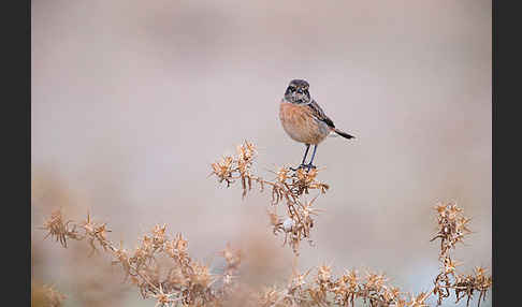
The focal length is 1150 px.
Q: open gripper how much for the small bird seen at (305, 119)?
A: 5.0 centimetres
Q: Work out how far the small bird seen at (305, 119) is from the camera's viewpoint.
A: 134.0 centimetres
